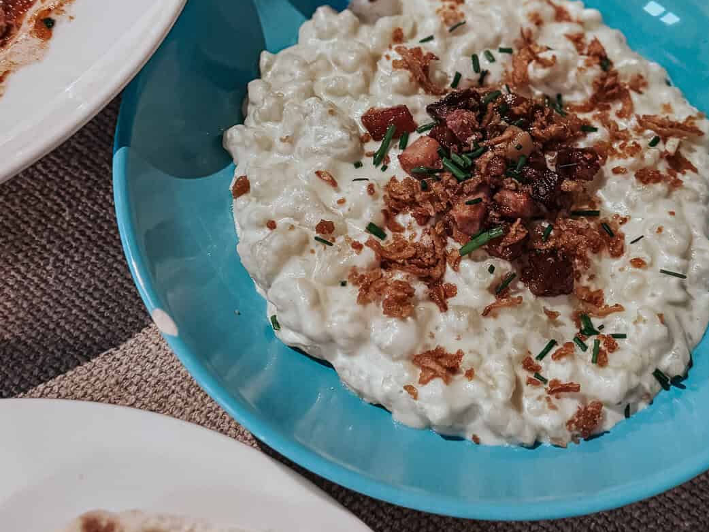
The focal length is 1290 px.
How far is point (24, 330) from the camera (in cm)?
44.5
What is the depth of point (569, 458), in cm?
41.5
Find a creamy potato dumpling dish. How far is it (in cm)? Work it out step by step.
Position in the image: (482, 207)
Opposite edges: (264, 59), (690, 351)
Apparent span = √((690 − 264)² + (351 − 59)²) = 516 px
True span ≈ 18.0 cm
Distance = focal length × true span ÷ apparent span = 1290 × 18.0 ÷ 516 = 45.0 cm
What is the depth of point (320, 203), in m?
0.444
